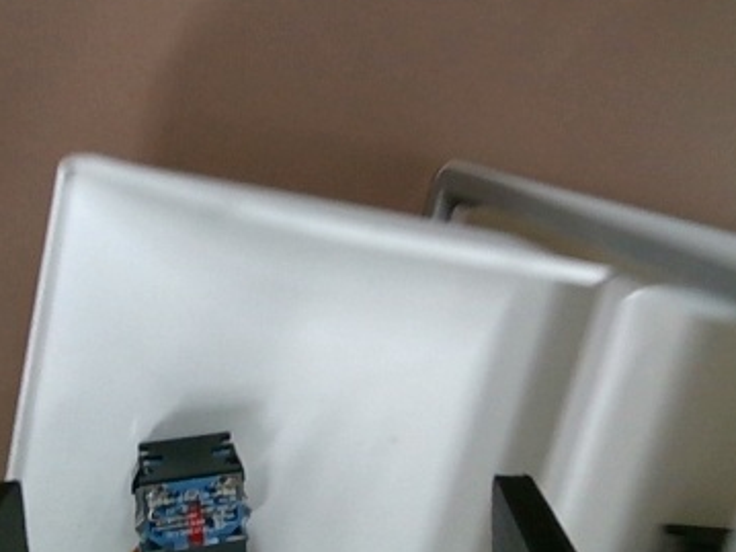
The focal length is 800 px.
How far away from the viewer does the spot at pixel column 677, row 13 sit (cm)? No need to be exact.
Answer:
37 cm.
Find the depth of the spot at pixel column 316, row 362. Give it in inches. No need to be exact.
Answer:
10 in.
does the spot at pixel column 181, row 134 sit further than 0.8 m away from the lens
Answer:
No.
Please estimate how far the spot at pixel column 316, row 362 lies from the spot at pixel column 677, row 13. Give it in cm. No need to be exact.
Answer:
25 cm.
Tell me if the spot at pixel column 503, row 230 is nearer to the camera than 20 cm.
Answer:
No.
